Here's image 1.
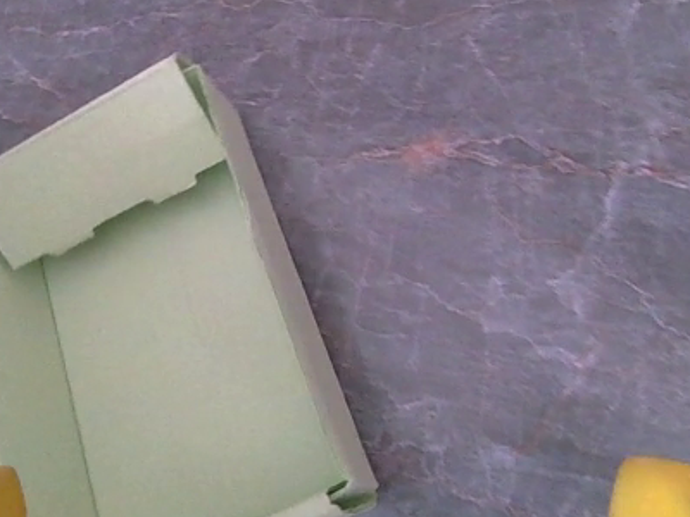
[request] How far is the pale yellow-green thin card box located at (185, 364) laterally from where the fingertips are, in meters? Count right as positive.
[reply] -0.046
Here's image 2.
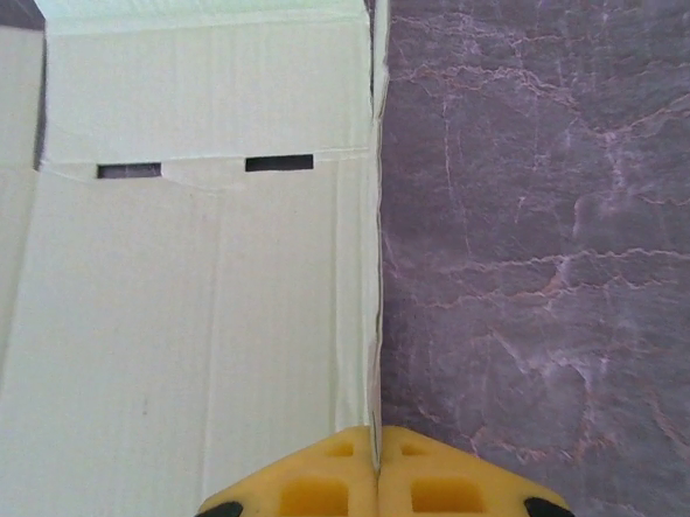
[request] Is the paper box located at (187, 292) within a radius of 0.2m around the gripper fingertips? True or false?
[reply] true
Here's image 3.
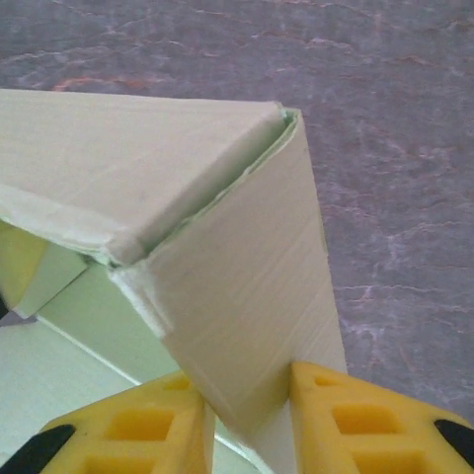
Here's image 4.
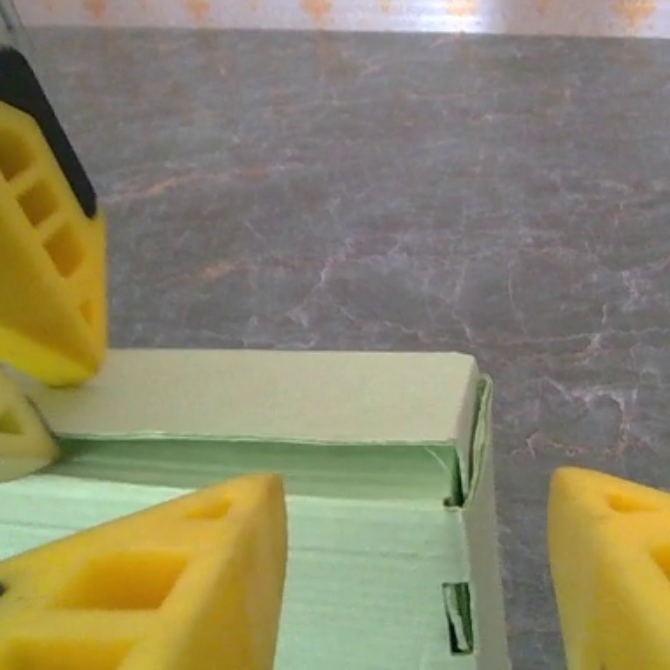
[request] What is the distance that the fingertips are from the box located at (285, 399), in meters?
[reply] 0.048
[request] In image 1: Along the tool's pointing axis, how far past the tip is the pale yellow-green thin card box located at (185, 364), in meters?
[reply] 0.128
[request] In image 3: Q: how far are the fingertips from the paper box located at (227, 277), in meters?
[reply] 0.035
